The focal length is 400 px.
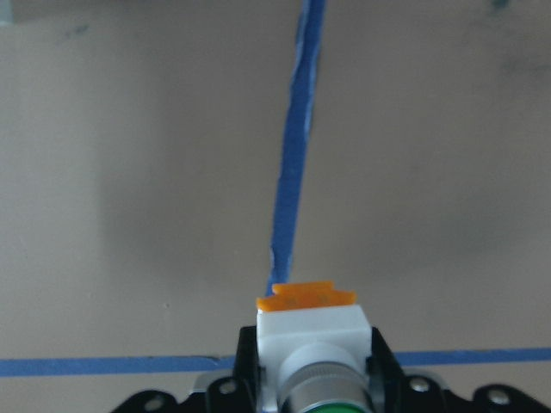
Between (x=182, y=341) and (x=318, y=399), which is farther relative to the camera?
(x=182, y=341)

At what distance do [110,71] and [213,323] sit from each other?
0.119 metres

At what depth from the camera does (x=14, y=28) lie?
0.454ft

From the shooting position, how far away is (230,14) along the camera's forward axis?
0.488ft

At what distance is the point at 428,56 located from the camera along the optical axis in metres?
0.167

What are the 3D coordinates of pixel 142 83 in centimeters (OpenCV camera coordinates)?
(-5.3, -4.6, 15.2)

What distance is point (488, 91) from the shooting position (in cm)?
17.7

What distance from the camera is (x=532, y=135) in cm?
18.8

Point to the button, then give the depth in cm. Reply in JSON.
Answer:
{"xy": [313, 341], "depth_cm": 12.6}

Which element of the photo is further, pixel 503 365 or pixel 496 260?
pixel 503 365

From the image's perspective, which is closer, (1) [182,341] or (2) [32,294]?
(2) [32,294]

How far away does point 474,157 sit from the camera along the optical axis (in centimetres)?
18.6

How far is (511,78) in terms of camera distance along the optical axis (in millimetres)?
176

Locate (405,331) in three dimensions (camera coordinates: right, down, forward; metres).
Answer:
(0.067, 0.069, 0.214)

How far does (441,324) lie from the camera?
21.6 cm

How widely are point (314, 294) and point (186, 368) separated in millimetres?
90

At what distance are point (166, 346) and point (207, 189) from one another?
81 mm

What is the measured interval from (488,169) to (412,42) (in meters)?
0.072
